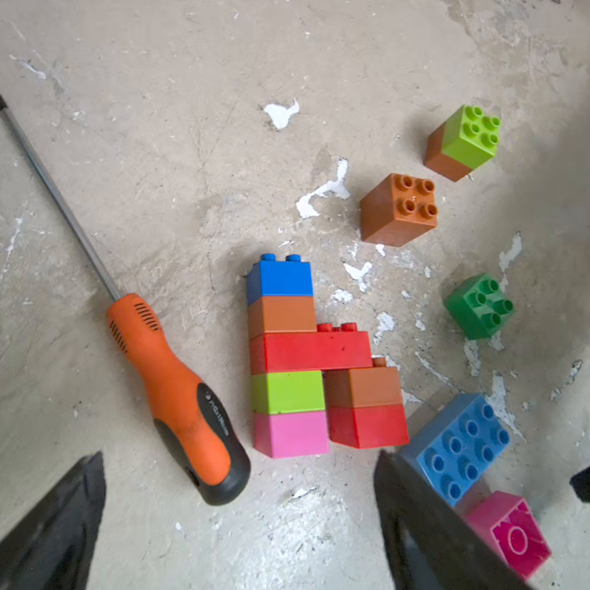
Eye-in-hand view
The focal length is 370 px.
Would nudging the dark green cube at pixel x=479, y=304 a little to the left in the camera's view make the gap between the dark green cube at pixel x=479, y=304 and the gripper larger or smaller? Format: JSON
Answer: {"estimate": "smaller"}
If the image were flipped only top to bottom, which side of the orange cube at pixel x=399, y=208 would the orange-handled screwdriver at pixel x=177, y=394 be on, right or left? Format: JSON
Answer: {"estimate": "left"}
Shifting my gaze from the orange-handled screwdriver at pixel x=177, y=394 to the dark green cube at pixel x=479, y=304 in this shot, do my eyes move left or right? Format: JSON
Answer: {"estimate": "right"}
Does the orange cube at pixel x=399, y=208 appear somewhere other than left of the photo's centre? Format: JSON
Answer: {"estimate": "yes"}
